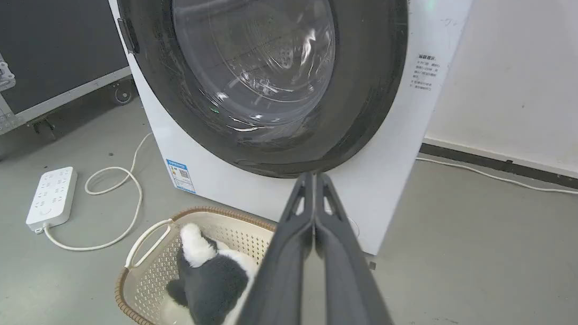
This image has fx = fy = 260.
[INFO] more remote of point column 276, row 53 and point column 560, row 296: point column 560, row 296
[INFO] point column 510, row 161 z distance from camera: 83 centimeters
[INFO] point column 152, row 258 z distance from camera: 52 centimeters
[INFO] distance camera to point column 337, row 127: 40 centimeters
